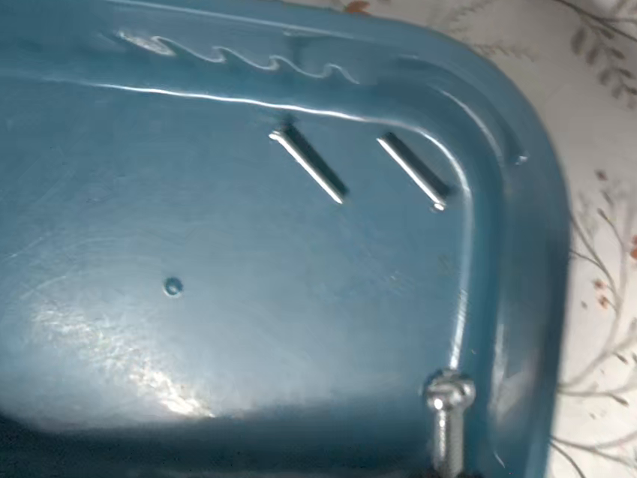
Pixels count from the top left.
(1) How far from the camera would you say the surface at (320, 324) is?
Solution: The distance between the lens and the surface at (320, 324) is 20.0 centimeters.
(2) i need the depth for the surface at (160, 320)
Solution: The distance from the camera to the surface at (160, 320) is 20.8 centimeters.
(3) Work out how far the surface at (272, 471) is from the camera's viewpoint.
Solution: The distance from the camera to the surface at (272, 471) comes out to 20.8 centimeters.
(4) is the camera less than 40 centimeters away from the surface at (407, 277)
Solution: yes
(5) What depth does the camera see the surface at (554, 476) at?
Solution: From where the picture was taken, the surface at (554, 476) is about 19.3 centimeters away.
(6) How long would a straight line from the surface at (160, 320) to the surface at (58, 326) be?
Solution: Taking depth into account, the surface at (160, 320) and the surface at (58, 326) are 3.5 centimeters apart.
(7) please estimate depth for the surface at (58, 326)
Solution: Along the camera's viewing axis, the surface at (58, 326) is 21.5 centimeters out.
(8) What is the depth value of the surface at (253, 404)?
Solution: Measured from the camera, the surface at (253, 404) is 20.6 centimeters away.
